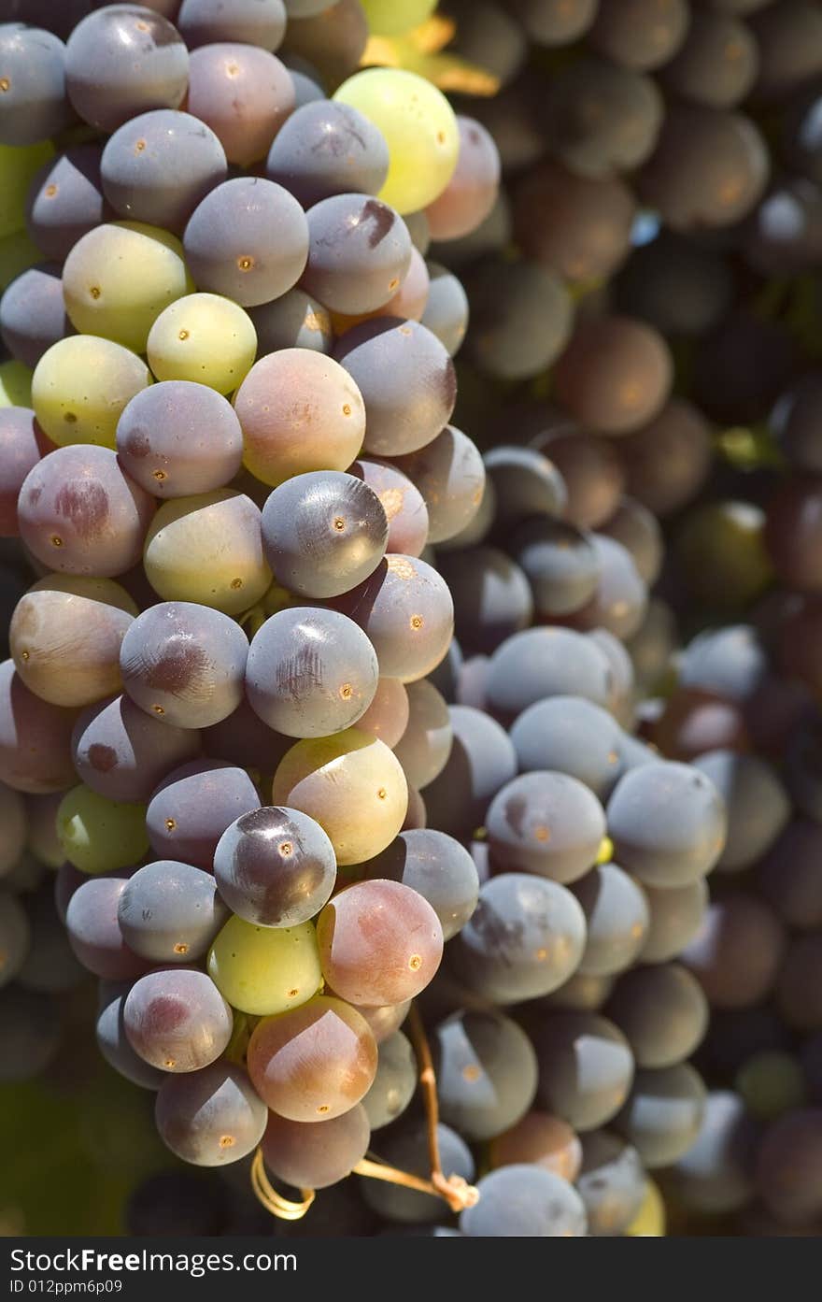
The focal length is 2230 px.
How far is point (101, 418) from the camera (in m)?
0.204
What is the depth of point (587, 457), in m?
0.258
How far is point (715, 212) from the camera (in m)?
0.264
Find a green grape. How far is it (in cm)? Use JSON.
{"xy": [407, 132], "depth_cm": 21.9}
